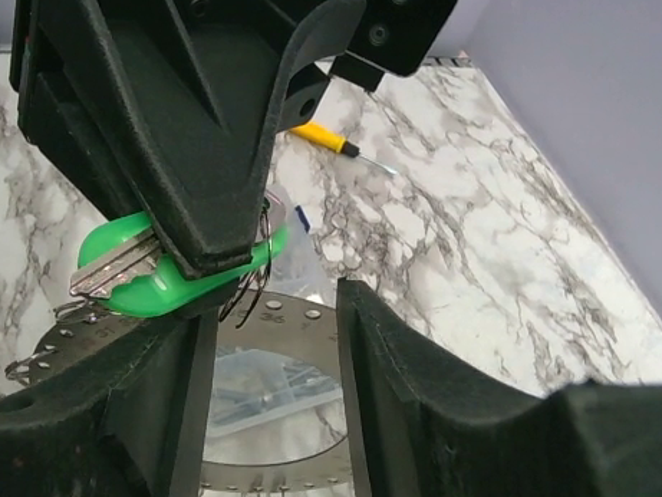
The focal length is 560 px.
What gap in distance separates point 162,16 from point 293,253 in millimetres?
384

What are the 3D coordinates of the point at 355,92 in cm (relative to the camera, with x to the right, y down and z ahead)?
(3.1, -19.9, 71.4)

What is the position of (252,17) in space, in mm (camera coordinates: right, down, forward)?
(-23, -66, 158)

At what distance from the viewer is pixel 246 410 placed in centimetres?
40.7

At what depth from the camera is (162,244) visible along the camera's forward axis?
107 mm

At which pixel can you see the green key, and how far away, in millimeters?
[142, 277], 103 millimeters

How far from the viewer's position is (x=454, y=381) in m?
0.082

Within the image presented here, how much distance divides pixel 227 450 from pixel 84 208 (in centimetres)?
24.9

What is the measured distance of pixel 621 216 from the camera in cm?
68.2

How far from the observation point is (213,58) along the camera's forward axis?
0.140 metres

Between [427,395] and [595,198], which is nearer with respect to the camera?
[427,395]

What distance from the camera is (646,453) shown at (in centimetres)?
3.2

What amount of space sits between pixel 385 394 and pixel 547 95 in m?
0.768

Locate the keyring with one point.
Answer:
[282, 303]

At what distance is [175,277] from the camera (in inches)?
4.17

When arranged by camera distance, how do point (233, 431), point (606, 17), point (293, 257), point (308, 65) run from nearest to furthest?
point (308, 65)
point (233, 431)
point (293, 257)
point (606, 17)

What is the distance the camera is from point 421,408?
67 millimetres

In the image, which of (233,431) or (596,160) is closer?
(233,431)

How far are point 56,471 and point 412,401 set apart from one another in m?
0.041
